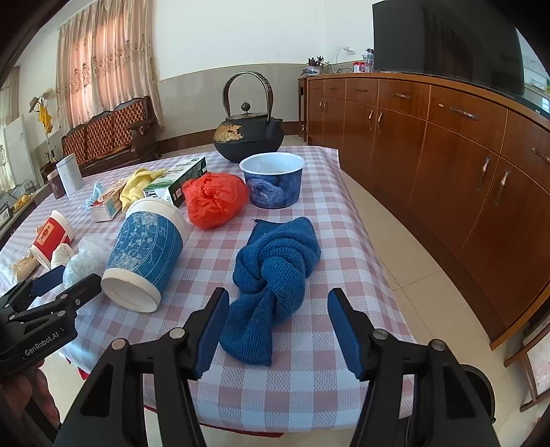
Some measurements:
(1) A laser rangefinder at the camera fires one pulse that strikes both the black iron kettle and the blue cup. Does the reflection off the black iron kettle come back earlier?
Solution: no
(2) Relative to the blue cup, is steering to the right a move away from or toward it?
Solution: away from
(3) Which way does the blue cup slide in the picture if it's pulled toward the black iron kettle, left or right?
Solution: right
